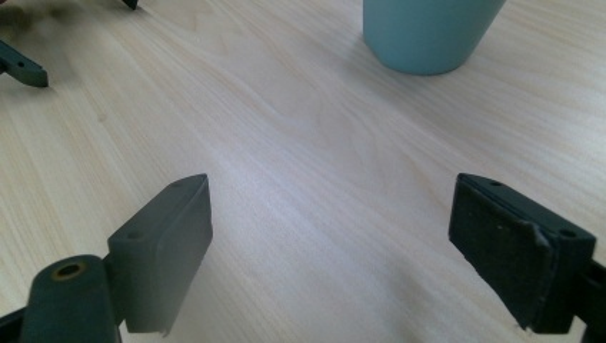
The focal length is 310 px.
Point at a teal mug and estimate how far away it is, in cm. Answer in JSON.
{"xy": [423, 33], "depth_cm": 16.8}
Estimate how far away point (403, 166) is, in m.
0.159
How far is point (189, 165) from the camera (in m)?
0.166
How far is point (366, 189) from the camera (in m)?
0.154
